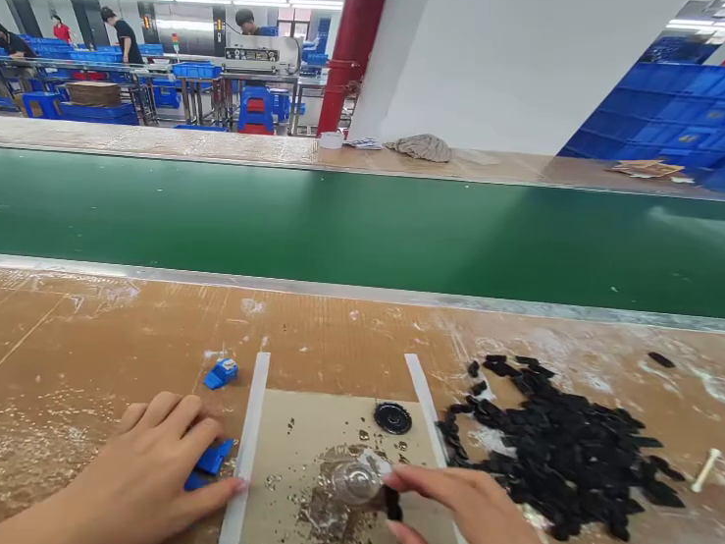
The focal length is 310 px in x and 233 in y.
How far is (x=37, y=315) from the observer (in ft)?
1.030

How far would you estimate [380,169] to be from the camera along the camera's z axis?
1.032 meters

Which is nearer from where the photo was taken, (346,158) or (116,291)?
(116,291)

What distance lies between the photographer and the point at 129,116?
259.6cm

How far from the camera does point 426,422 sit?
1.196ft

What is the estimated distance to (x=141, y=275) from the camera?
0.408m

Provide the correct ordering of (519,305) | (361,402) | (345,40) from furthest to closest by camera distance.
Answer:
1. (345,40)
2. (519,305)
3. (361,402)

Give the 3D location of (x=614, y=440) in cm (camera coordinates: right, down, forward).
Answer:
(23.2, 21.5, 41.5)

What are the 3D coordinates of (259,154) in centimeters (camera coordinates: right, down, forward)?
(-32.1, -50.1, 92.6)

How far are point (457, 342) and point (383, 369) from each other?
0.119 metres

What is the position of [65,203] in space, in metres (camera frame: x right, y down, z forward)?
(-0.721, -0.220, 0.589)

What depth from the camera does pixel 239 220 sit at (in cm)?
121.0

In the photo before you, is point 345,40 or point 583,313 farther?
point 345,40

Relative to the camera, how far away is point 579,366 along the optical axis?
1.646ft

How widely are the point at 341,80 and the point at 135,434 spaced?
1.989 meters

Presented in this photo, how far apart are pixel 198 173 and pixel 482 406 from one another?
1025mm

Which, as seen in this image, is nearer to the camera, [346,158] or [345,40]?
[346,158]

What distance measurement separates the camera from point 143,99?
2.781 m

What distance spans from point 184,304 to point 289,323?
0.492 feet

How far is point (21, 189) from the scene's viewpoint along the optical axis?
0.542 meters

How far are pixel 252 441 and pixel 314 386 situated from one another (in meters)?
0.091

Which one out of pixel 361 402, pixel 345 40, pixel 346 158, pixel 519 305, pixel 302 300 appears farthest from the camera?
pixel 345 40

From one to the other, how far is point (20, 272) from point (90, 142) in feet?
2.700
